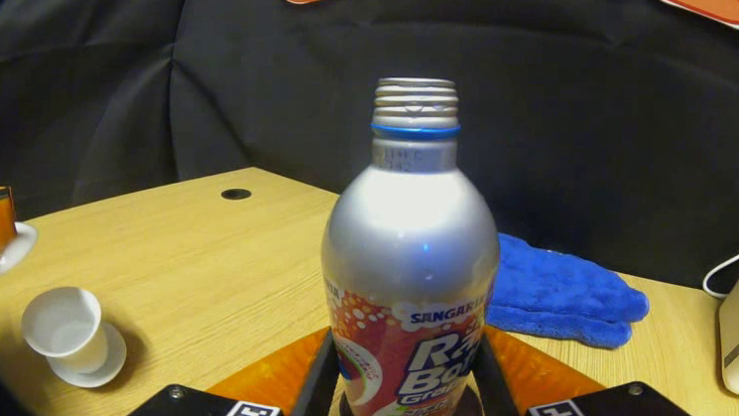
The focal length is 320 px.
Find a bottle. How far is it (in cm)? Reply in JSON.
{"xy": [411, 248], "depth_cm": 8.1}
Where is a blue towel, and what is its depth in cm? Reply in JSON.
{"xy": [560, 298], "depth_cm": 25.0}
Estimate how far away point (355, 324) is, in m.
0.09
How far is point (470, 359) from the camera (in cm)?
10.8
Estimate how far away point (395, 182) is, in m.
0.09
